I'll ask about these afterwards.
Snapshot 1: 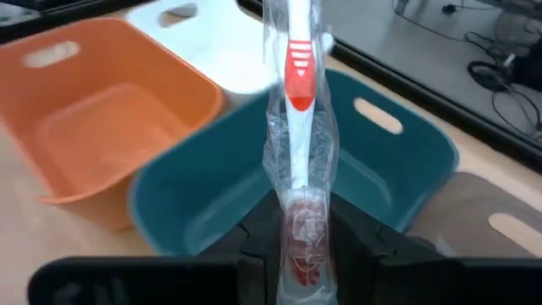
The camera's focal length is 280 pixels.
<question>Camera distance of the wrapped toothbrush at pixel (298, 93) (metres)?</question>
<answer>0.114 meters</answer>
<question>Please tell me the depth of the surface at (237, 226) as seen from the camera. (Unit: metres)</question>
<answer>0.073 meters</answer>
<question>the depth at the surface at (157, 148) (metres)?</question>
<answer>0.279 meters</answer>
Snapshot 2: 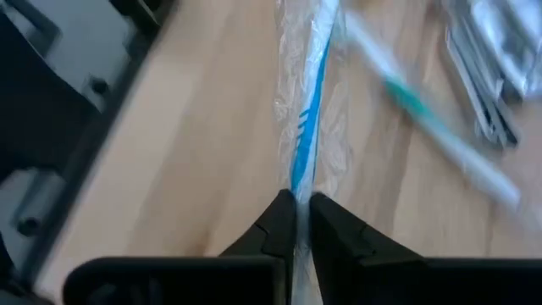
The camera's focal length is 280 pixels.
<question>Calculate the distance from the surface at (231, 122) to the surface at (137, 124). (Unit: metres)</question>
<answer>0.065 meters</answer>
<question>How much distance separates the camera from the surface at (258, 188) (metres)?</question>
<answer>0.157 meters</answer>
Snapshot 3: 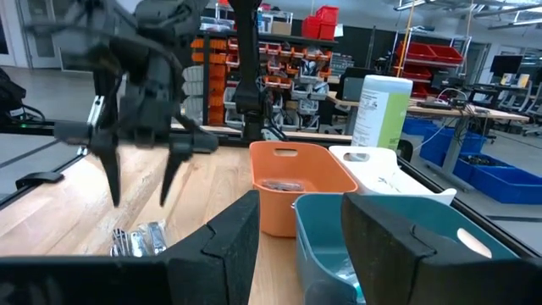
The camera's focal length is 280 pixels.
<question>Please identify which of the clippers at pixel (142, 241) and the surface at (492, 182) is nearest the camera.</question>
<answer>the clippers at pixel (142, 241)</answer>
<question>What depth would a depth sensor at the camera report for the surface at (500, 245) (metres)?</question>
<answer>0.277 meters</answer>
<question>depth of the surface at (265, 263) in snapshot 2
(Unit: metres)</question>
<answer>0.034 meters</answer>
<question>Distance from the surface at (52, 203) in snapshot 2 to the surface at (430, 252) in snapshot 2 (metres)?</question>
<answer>0.221 meters</answer>
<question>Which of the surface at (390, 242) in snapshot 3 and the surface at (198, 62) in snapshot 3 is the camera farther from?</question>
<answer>the surface at (198, 62) in snapshot 3</answer>
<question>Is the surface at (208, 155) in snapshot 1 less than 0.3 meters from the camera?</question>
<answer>yes</answer>
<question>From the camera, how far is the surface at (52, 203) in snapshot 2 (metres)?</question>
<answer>0.170 meters</answer>
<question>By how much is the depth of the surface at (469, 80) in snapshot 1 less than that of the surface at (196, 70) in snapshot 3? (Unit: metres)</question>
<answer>0.868 meters</answer>
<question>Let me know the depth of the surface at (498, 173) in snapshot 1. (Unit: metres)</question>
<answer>0.285 meters</answer>
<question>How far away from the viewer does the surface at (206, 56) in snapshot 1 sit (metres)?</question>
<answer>0.376 meters</answer>
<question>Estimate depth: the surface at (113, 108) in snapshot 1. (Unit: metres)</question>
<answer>0.309 meters</answer>
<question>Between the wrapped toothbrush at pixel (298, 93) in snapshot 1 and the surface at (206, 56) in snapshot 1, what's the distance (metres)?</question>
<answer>0.301 meters</answer>
